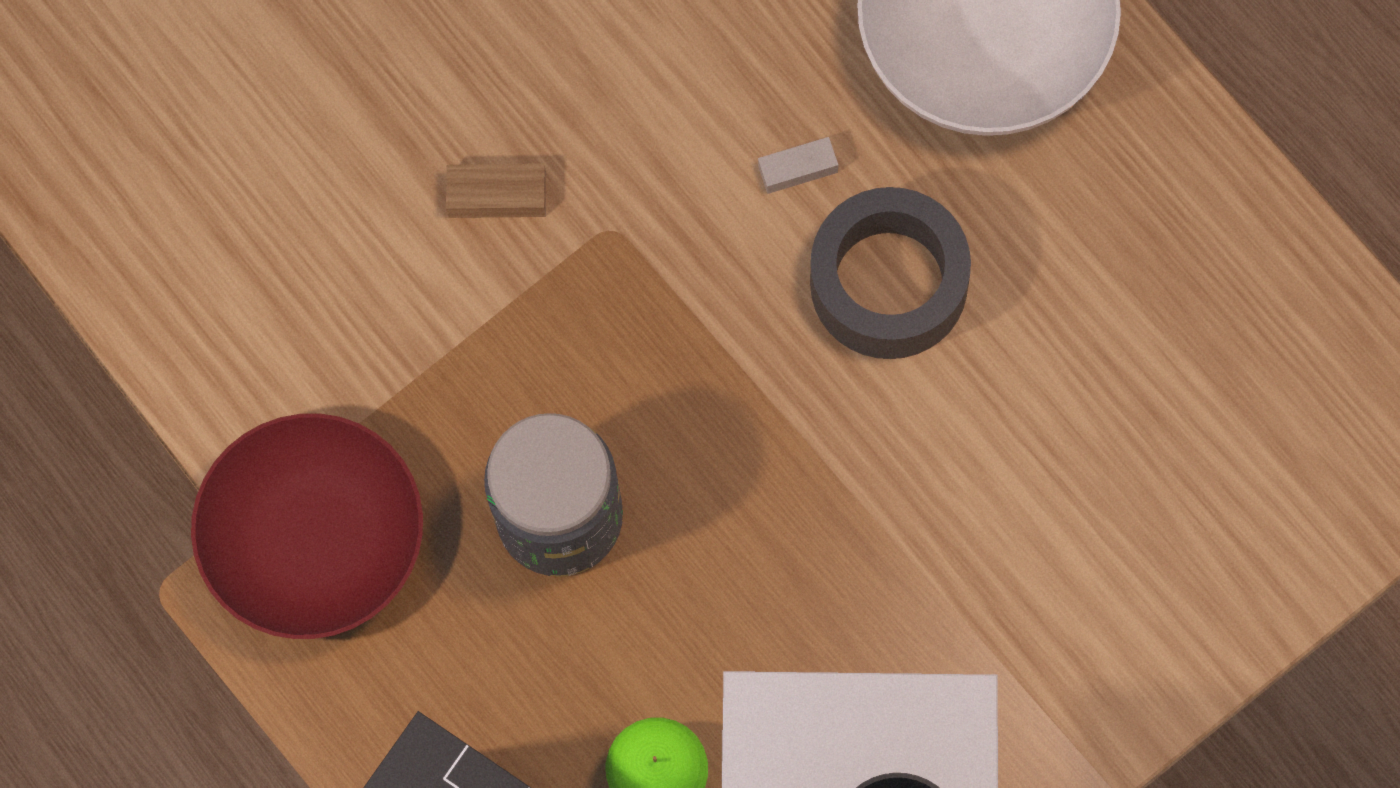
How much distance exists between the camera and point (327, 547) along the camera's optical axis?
252.0cm

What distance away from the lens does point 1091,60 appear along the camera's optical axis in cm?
257.1

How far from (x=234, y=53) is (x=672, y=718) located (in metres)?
0.588

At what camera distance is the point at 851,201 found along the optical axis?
8.317ft

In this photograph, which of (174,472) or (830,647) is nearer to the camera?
(830,647)

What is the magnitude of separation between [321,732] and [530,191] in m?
0.412

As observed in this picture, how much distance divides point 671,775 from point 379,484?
0.301 meters

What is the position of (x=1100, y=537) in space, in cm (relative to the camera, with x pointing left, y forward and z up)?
(-27.9, 251.3, -10.0)

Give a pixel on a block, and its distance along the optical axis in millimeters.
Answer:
[798, 165], 2576 millimeters

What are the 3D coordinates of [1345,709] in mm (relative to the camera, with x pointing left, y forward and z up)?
(-609, 3404, -298)

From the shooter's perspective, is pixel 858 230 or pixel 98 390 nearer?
pixel 858 230

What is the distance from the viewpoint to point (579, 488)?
2.404 m

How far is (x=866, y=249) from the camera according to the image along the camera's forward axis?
8.449 ft

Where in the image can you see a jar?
(554,494)

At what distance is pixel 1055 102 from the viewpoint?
257.2 centimetres

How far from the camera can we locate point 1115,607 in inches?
98.38

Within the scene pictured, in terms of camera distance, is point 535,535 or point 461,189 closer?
point 535,535

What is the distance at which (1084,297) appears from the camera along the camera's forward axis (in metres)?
2.561

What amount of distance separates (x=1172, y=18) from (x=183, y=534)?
43.43 inches
